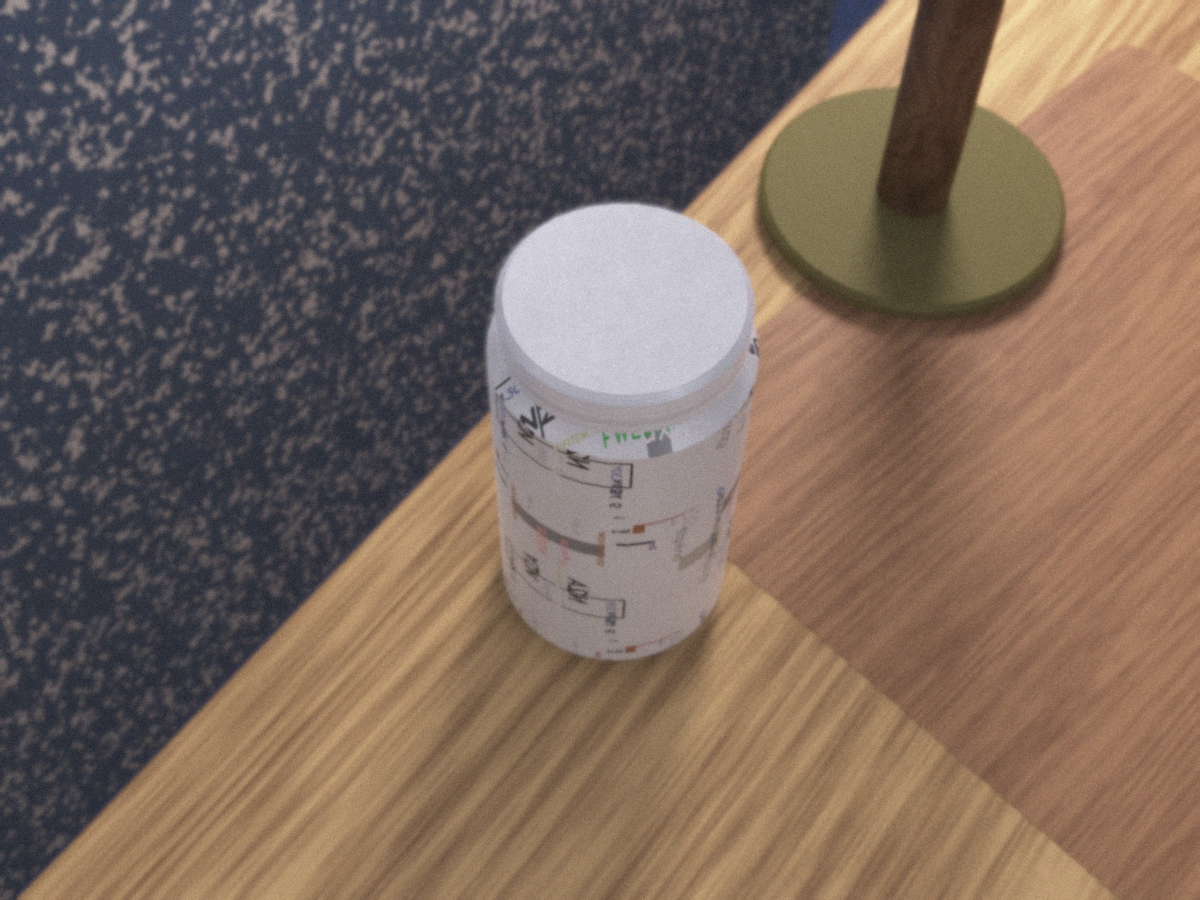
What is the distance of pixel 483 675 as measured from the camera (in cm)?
46.5

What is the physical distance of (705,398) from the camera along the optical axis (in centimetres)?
36.8

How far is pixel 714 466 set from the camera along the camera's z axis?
1.285 ft

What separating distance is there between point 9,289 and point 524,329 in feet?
1.51

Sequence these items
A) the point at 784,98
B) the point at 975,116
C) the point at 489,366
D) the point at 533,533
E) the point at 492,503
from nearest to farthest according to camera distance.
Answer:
1. the point at 489,366
2. the point at 533,533
3. the point at 492,503
4. the point at 975,116
5. the point at 784,98

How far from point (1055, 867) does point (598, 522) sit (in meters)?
0.17

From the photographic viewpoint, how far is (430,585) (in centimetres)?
48.2

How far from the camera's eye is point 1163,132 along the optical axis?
0.60 metres

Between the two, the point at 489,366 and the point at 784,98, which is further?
the point at 784,98

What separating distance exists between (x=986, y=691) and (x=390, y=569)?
0.605 feet

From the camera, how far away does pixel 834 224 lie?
0.56 m

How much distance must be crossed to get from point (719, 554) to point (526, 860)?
0.331ft

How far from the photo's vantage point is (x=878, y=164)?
1.881 ft

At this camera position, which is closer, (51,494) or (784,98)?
(51,494)

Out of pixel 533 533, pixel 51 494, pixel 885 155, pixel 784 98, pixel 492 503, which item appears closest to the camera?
pixel 533 533

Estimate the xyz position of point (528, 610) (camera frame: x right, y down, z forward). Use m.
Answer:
(-0.021, 0.047, 0.460)

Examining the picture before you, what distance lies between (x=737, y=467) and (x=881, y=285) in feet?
0.51

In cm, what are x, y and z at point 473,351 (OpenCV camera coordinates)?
(-9.7, -7.6, 119.7)

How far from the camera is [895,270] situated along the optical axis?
545 mm

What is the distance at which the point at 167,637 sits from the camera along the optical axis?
3.404ft

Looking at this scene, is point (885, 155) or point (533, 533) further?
point (885, 155)

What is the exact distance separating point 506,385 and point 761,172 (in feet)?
0.74

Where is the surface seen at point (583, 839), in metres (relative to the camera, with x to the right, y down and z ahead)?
(-0.005, 0.109, 0.438)
